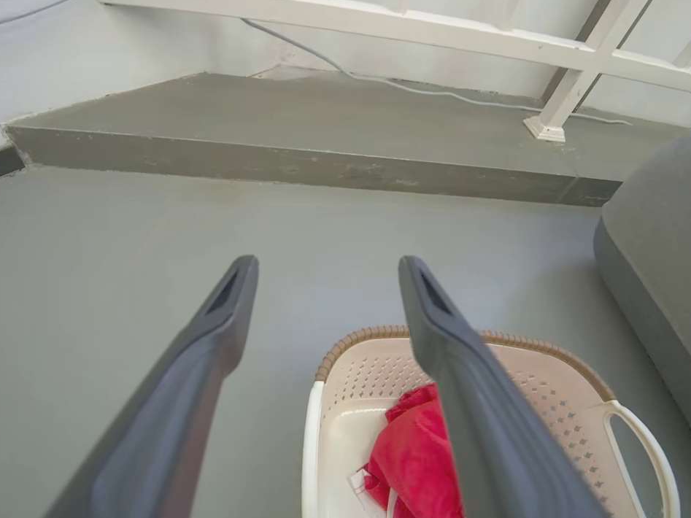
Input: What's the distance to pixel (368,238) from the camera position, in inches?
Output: I'd say 23.7 inches.
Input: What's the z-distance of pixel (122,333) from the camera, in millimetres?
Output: Roughly 416 millimetres from the viewpoint.
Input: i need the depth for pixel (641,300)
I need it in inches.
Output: Roughly 20.4 inches.
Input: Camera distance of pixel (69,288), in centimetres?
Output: Around 43.4 centimetres.
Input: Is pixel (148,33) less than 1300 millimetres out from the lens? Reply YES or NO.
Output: YES.
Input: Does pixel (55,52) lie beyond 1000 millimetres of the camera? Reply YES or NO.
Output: NO.
